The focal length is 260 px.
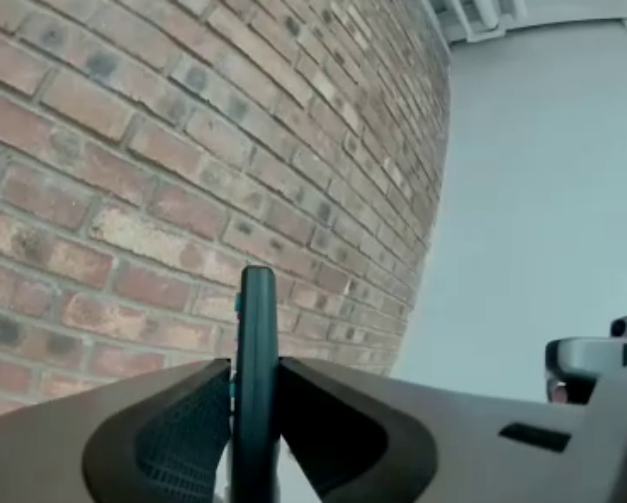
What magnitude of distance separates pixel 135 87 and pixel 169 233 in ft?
0.65

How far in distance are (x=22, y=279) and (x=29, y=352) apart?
95 millimetres

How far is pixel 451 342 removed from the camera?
941 mm

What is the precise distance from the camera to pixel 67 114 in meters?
0.18

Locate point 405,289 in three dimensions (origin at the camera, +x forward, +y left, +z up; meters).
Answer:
(0.944, -0.336, -0.139)

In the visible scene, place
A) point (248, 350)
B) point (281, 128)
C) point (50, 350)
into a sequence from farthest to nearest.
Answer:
point (281, 128), point (50, 350), point (248, 350)

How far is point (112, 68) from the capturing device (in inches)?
8.04

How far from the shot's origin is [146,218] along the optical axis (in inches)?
10.86

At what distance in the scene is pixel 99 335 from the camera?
0.25 meters

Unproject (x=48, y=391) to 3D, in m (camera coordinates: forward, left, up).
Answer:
(0.197, 0.325, -0.193)

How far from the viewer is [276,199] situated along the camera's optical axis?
0.43 meters

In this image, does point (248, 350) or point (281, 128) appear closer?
point (248, 350)

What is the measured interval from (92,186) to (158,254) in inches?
4.76

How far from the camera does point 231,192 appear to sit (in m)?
0.36

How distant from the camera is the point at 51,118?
0.549 ft

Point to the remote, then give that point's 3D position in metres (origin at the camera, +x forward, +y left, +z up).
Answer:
(257, 315), at (0.101, 0.022, -0.026)

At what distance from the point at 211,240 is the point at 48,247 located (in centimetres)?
21.6

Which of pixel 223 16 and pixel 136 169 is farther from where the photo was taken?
pixel 223 16
